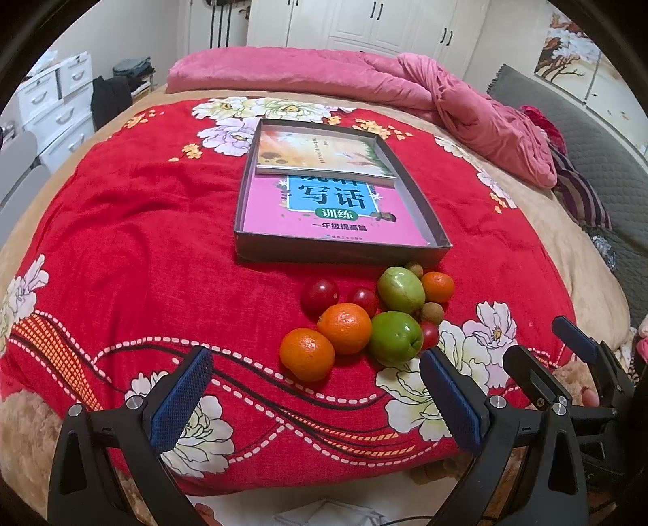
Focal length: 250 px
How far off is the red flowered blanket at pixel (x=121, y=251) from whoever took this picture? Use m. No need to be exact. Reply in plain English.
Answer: The range from the camera to the red flowered blanket at pixel (x=121, y=251) is 0.20 meters.
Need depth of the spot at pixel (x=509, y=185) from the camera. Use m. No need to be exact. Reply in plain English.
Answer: Relative to the camera, the spot at pixel (x=509, y=185) sits at a depth of 0.52 meters.
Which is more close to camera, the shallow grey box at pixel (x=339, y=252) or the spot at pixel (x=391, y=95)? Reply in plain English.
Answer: The shallow grey box at pixel (x=339, y=252) and the spot at pixel (x=391, y=95) differ in depth, and the closer of them is the shallow grey box at pixel (x=339, y=252).
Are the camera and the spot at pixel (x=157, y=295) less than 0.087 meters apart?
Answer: no
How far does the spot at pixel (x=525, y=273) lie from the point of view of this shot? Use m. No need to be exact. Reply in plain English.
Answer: The depth at the spot at pixel (x=525, y=273) is 0.30 meters.
